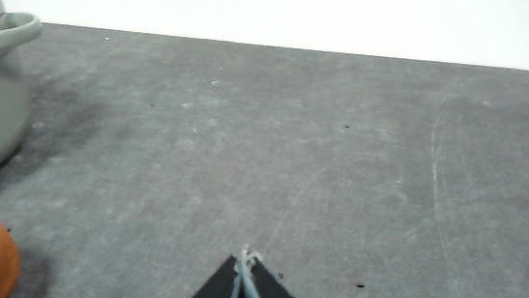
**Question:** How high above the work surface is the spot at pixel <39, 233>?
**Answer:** Roughly 0.0 inches

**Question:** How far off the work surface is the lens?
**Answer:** Roughly 8.4 inches

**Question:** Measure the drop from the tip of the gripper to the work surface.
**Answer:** Roughly 4.7 inches

